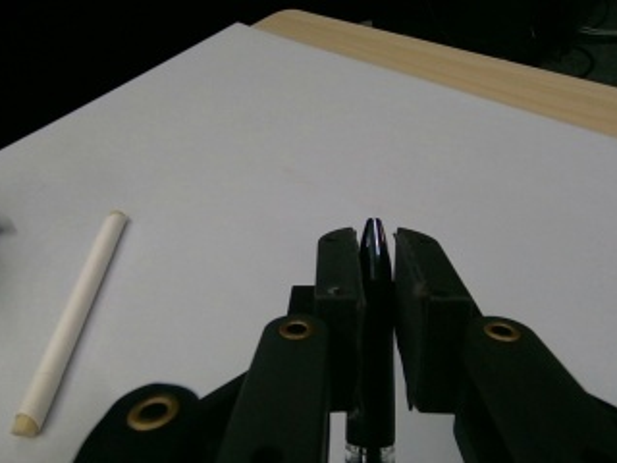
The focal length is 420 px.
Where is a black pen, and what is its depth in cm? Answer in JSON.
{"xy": [369, 431], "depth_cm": 8.9}
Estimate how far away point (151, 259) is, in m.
0.27
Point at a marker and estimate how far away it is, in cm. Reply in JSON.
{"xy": [39, 396], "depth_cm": 21.0}
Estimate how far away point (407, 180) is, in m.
0.28
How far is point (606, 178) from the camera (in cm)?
25.6
